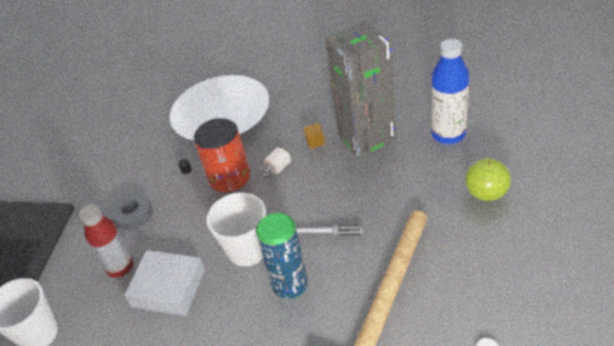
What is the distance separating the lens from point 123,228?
1050 millimetres

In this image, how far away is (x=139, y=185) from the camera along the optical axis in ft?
3.69

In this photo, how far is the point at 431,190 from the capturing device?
1.03 m

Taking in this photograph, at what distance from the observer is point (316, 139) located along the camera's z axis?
3.670ft

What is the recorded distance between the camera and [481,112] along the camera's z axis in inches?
44.76

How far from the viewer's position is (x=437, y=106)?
3.439 feet

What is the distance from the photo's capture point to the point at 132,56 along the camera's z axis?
1.42 meters

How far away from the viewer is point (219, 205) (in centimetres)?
95.6

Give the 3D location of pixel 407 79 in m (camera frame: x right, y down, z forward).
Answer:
(0.186, -0.175, 1.228)

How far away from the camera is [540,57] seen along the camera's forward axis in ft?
3.99

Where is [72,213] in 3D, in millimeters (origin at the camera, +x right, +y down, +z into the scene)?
(-411, 71, 1094)

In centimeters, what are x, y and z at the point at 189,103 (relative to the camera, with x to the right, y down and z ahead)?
(-23.2, -13.6, 125.0)
